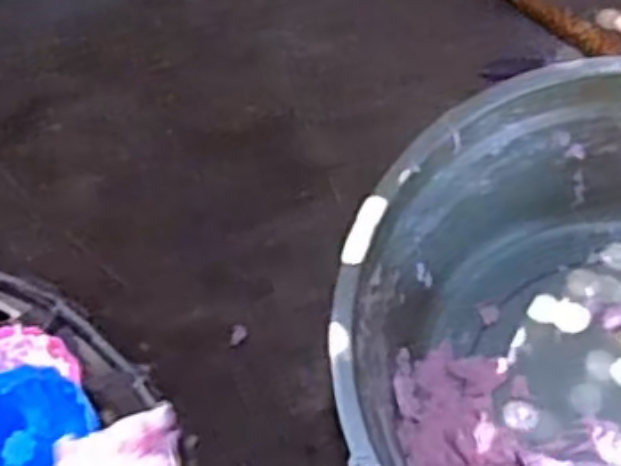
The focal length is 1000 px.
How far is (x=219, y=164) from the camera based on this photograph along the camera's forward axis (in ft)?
2.967

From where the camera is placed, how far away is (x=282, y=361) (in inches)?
31.69

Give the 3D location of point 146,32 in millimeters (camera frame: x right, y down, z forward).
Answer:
(-155, -192, 976)

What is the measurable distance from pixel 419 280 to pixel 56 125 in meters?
0.371

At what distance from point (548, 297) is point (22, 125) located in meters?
0.489

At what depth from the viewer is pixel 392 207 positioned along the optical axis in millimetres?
686

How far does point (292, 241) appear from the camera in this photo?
34.06 inches

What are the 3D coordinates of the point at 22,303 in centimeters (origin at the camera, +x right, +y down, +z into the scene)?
(-12.8, 3.1, 45.9)

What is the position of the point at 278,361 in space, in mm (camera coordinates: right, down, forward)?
(-25, 104, 805)

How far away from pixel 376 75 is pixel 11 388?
1.967 feet

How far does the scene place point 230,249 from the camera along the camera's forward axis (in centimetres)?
86.5

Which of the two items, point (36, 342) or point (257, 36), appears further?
point (257, 36)

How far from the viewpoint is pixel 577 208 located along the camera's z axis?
32.07 inches

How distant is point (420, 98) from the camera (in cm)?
91.1

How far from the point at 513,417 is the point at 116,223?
371mm

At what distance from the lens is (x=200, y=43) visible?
3.164ft

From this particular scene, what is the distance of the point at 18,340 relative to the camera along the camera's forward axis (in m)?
0.419

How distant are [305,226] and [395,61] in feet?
0.619

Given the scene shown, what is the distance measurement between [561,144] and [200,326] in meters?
0.326
